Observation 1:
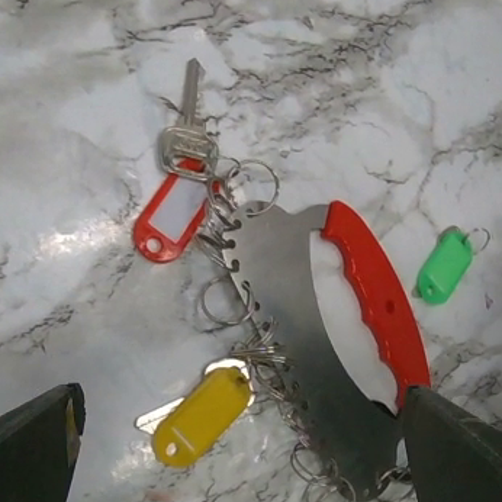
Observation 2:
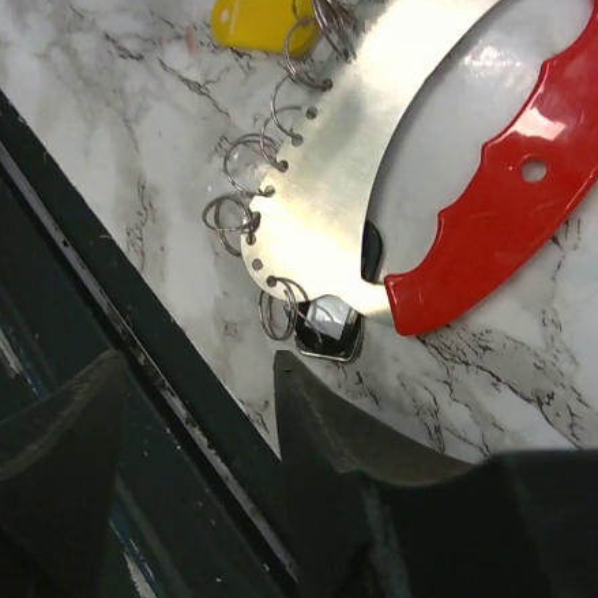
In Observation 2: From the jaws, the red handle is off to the right as seen in the photo.
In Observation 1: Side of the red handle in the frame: right.
